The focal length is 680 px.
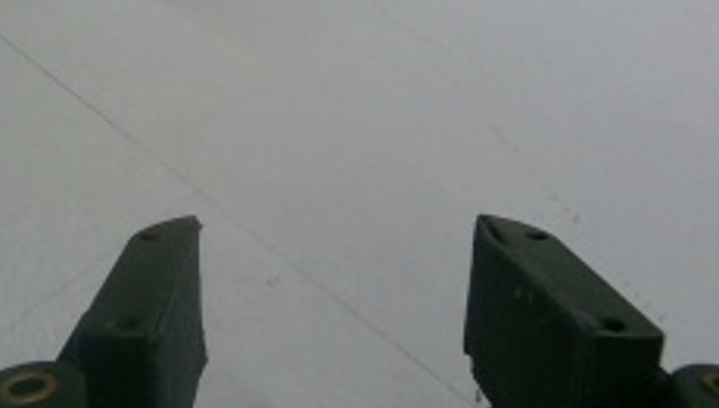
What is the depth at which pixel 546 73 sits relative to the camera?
0.811 ft

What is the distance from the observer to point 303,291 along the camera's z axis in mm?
169

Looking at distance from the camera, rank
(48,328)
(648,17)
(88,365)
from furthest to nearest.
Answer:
(648,17) > (48,328) > (88,365)

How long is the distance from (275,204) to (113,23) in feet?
0.32

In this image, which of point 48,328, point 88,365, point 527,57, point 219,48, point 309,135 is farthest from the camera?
point 527,57

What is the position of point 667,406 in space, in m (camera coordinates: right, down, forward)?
(0.031, 0.021, 0.073)

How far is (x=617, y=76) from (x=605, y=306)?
7.58 inches

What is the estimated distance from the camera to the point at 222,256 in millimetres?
172

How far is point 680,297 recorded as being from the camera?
0.19 metres

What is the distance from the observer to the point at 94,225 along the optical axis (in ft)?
0.56

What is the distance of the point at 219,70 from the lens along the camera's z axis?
0.723 feet

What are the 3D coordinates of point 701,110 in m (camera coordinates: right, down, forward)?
(0.115, -0.031, 0.247)

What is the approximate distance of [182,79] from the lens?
0.703ft

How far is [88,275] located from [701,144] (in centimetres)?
19.5

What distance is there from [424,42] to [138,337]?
196mm

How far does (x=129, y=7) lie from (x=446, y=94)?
115mm

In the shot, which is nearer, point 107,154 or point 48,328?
point 48,328

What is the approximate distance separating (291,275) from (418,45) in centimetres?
11.1

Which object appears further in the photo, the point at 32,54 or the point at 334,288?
the point at 32,54

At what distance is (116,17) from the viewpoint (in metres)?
0.23

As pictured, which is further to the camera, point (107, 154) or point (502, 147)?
point (502, 147)

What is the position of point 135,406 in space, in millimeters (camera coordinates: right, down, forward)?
(-25, 23, 73)

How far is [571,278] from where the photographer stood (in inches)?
3.37
